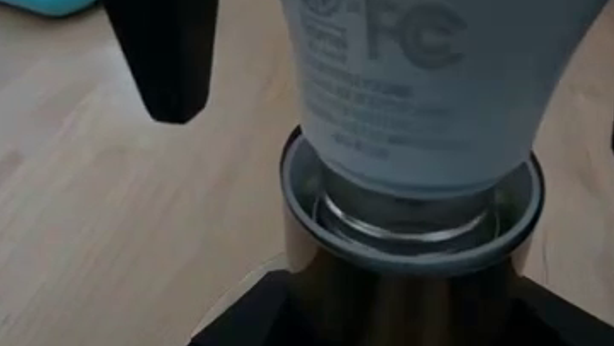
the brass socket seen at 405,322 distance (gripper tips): 3.0 centimeters
